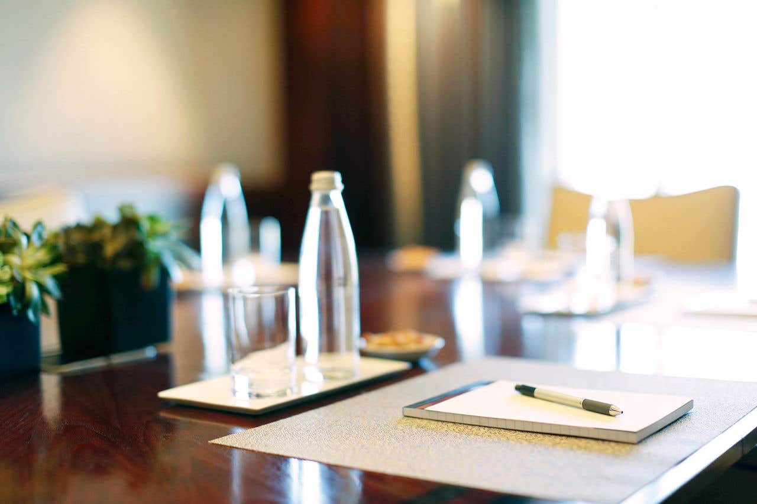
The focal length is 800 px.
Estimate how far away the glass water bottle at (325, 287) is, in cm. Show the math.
Edge pixels: (329, 170), (329, 378)
Physical size ≈ 25.5 cm
Size in pixels = 378 - 170 = 208 px
Distance = focal length · physical size / size in pixels = 800 · 25.5 / 208 = 98.1 cm
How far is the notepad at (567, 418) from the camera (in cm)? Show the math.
Edge pixels: (412, 404), (670, 424)
Physical size ≈ 24.0 cm
Size in pixels = √((670 - 412)² + (424 - 404)²) = 259 px
Distance = focal length · physical size / size in pixels = 800 · 24.0 / 259 = 74.1 cm
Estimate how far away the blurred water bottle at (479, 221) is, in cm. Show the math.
Edge pixels: (483, 160), (471, 269)
Physical size ≈ 31.2 cm
Size in pixels = √((483 - 471)² + (269 - 160)²) = 110 px
Distance = focal length · physical size / size in pixels = 800 · 31.2 / 110 = 226.9 cm
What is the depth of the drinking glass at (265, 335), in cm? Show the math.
Edge pixels: (260, 285), (262, 398)
Physical size ≈ 12.0 cm
Size in pixels = √((262 - 260)² + (398 - 285)²) = 113 px
Distance = focal length · physical size / size in pixels = 800 · 12.0 / 113 = 85.0 cm
